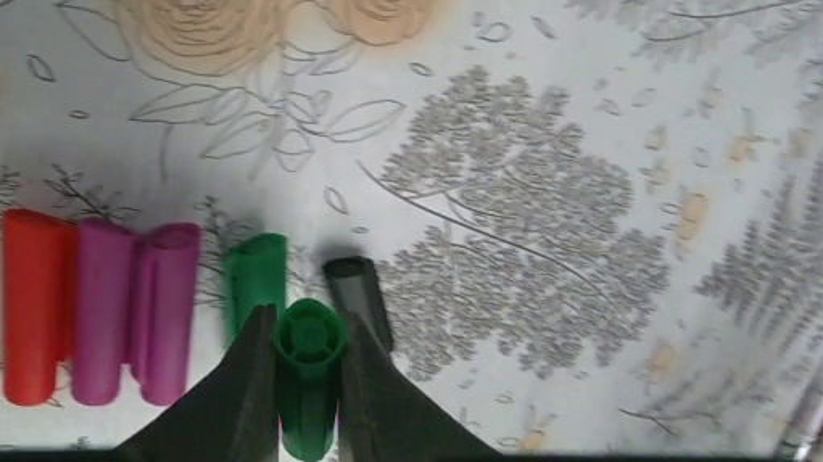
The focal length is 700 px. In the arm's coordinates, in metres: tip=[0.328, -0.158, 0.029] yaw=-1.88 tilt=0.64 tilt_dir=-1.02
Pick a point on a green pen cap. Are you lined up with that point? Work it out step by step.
Green pen cap: pixel (310, 327)
Going straight down, the gripper lands at: (285, 292)
Gap right in the image ≈ -0.011 m, ignoring height (the point only appears right of the landing spot because of the viewpoint)
Gap up in the image ≈ 0.013 m, ignoring height (the point only appears below the landing spot because of the viewpoint)
Image right, in the arm's axes = (cos(yaw), sin(yaw)) = (cos(-1.88), sin(-1.88)) = (-0.304, -0.953)
Image up, in the arm's axes = (-sin(yaw), cos(yaw)) = (0.953, -0.304)
Move = gap right × image right + gap up × image up = -0.011 × (-0.304, -0.953) + 0.013 × (0.953, -0.304) = (0.016, 0.007) m
New position = tip + move = (0.328, -0.158) + (0.016, 0.007) = (0.344, -0.151) m
Distance to move = √(0.016² + 0.007²) = 0.017 m
Lined up (within 0.02 m)? 0.017 < 0.02, so yes
